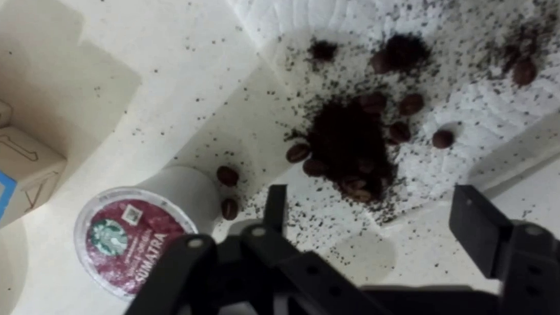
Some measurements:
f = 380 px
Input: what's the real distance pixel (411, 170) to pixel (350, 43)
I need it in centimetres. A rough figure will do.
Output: 6 cm
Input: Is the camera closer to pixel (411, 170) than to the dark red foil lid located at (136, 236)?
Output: no
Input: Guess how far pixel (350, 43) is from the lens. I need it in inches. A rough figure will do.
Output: 6 in
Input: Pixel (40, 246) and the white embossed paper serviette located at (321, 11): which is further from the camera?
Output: pixel (40, 246)
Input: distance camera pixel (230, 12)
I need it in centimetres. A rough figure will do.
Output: 15 cm
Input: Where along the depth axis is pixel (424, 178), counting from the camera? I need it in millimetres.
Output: 163 mm
